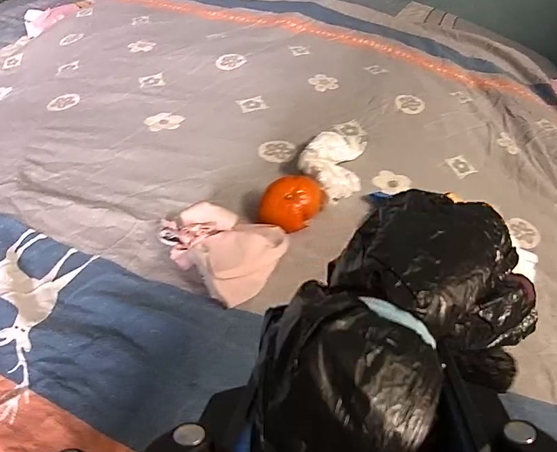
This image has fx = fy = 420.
The pink cloth at (230, 253) vs the patterned bedspread at (82, 117): is the first one farther from the camera?
Answer: no
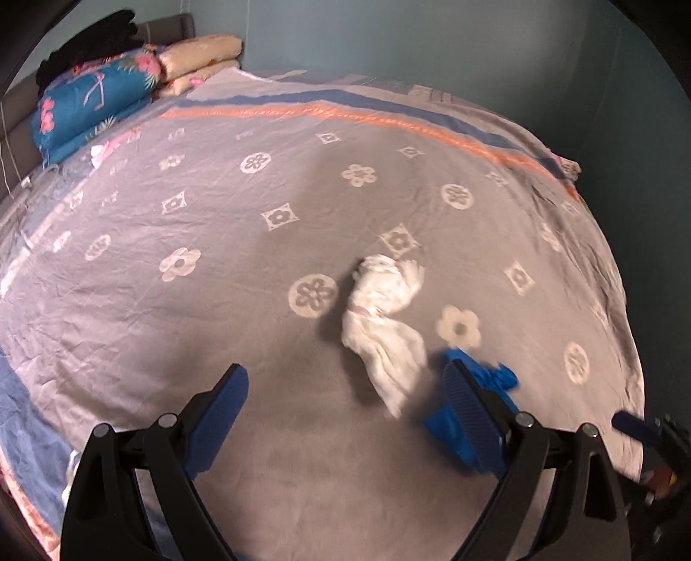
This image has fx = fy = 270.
The spot at pixel (258, 205) vs the spot at pixel (339, 390): is the first one farther from the camera?
Answer: yes
